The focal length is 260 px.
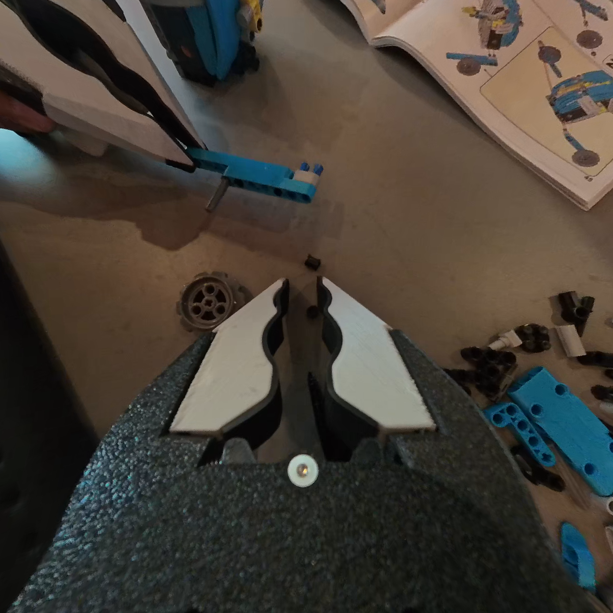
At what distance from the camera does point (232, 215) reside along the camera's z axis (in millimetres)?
169

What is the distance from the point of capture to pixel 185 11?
0.489ft

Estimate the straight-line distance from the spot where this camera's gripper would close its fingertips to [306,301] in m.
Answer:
0.013

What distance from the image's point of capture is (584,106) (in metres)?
0.165

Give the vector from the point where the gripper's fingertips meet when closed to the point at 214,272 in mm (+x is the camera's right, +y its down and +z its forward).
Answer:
(-54, -5, 1)

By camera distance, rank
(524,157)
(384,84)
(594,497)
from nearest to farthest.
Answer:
(594,497) → (524,157) → (384,84)

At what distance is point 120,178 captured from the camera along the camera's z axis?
0.592 ft

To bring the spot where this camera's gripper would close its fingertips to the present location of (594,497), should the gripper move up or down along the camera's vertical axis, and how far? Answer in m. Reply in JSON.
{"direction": "down", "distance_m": 0.107}

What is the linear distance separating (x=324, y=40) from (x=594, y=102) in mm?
187

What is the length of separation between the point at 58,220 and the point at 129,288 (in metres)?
0.076

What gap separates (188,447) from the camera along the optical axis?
0.059m

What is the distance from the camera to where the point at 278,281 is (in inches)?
5.01

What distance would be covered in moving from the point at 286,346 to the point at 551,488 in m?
0.138

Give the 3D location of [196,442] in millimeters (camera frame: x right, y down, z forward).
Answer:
(-26, 32, 60)

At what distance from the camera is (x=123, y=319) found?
6.26 inches

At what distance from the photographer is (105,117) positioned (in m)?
0.124

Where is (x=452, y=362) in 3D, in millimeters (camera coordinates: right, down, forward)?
(81, 31, 142)

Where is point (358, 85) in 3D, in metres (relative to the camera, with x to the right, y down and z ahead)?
(0.037, -0.158, 0.184)

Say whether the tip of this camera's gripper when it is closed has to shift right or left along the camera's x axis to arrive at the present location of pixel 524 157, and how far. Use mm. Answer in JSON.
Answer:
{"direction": "right", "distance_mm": 137}

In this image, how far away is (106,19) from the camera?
0.126 m

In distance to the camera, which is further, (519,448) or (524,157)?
(524,157)

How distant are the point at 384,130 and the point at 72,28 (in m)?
0.174

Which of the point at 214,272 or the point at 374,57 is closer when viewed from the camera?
the point at 214,272

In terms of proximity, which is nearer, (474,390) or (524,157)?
(474,390)

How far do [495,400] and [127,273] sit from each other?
226 mm

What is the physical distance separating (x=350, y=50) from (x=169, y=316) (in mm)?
230

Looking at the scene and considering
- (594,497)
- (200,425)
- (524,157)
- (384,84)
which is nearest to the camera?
(200,425)
